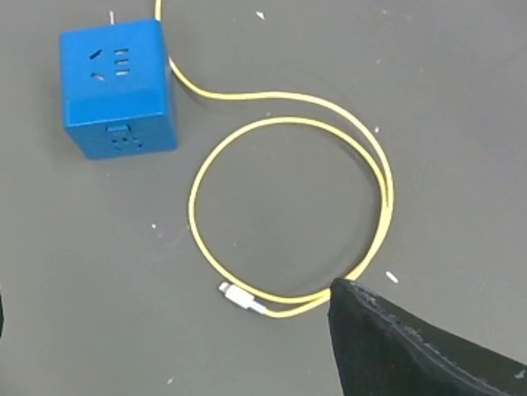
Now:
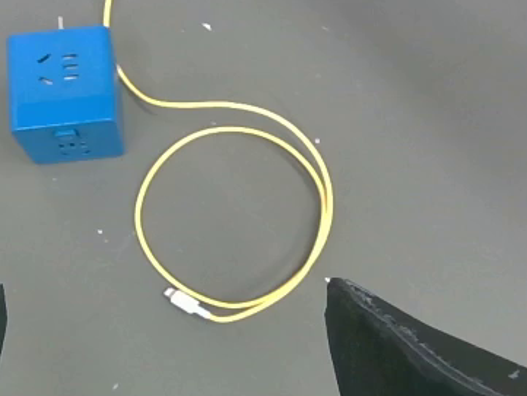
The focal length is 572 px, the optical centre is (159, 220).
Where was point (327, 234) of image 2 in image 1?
[388, 227]
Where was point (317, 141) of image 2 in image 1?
[376, 130]
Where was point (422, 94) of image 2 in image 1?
[491, 77]
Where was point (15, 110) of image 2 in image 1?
[68, 106]
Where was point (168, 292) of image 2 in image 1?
[223, 287]
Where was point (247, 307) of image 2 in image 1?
[304, 302]
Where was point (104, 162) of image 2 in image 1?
[157, 157]
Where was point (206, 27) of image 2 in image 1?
[259, 15]
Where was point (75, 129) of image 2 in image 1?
[127, 124]
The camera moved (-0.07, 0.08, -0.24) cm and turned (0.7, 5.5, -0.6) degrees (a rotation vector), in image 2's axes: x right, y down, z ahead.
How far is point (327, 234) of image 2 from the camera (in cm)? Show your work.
In image 1: (388, 227)
Lens distortion: small
Without the rotation = (388, 227) rotated by (-0.7, -5.5, 0.6) degrees = (326, 236)
Parallax in y = 236 - 234 = 2 px, too small to triangulate
Depth ≈ 34.9 cm
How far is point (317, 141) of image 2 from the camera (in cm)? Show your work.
In image 1: (376, 130)
Lens distortion: small
Without the rotation = (376, 130) rotated by (-0.7, -5.5, 0.6) degrees = (316, 142)
Parallax in x = 316 - 317 = -1 px, too small to triangulate
Depth ≈ 36.2 cm
